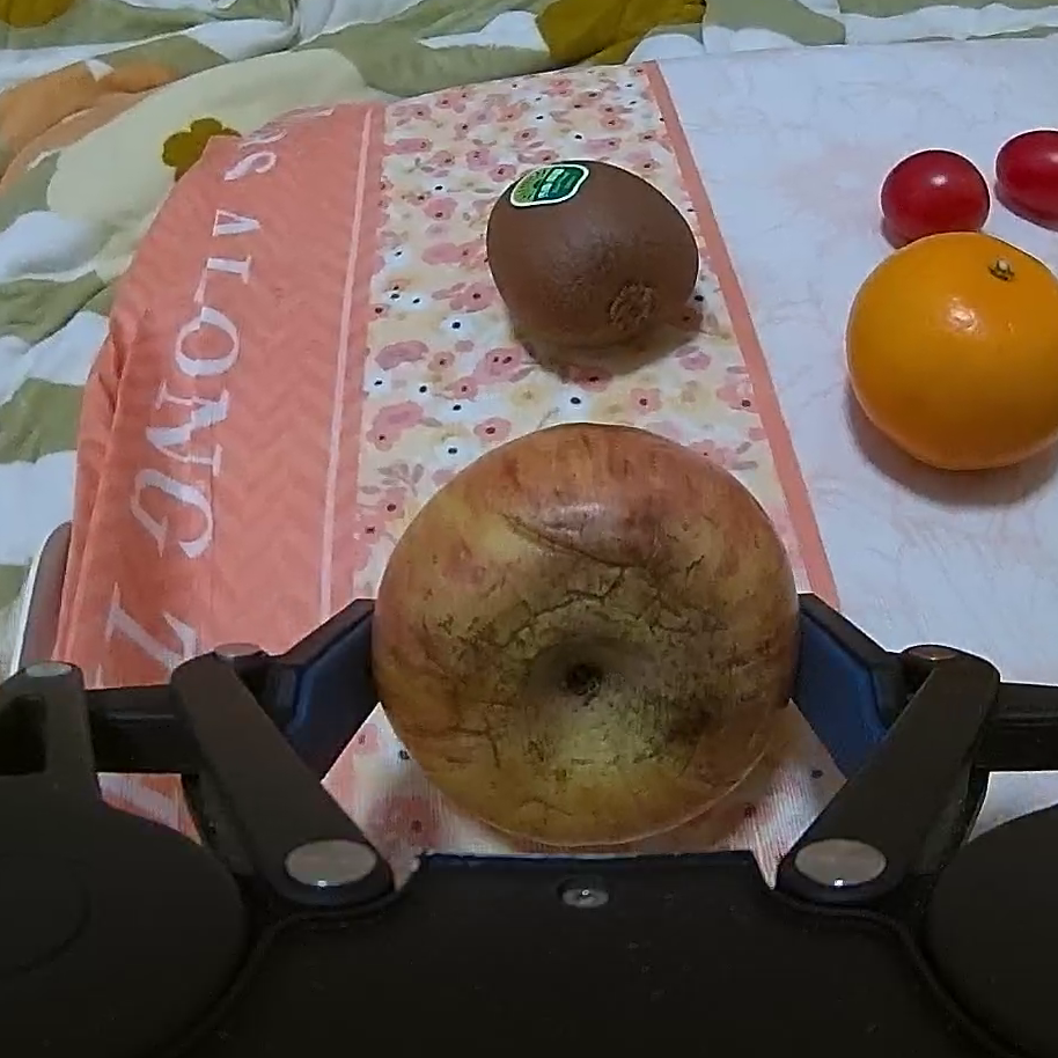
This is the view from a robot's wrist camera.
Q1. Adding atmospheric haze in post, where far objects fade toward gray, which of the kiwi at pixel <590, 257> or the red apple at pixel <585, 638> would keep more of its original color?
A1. the red apple

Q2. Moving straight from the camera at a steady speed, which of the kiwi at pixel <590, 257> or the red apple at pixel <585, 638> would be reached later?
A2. the kiwi

